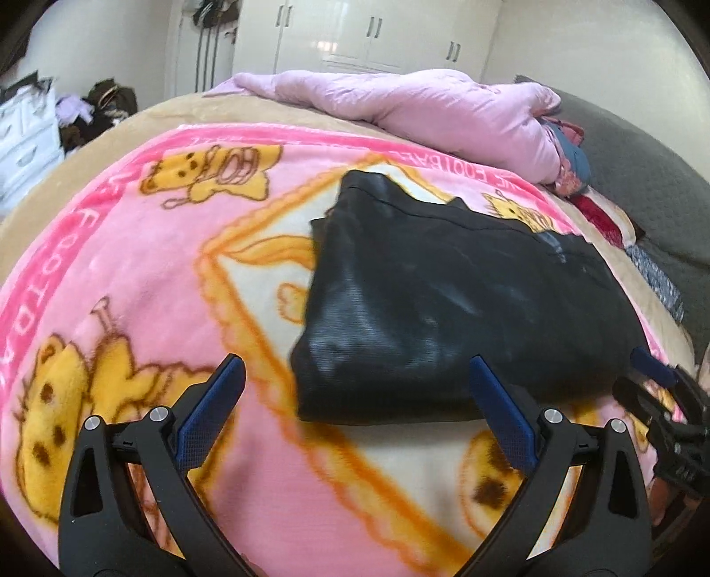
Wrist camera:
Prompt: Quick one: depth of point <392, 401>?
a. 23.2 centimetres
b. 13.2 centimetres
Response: b

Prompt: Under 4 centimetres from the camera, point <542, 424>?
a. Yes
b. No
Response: b

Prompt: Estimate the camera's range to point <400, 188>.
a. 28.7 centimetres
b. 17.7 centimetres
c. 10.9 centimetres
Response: a

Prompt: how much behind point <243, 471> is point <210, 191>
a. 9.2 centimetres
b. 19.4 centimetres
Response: b

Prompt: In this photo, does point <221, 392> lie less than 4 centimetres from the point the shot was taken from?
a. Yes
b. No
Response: b

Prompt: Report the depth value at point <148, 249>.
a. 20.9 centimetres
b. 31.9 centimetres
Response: a

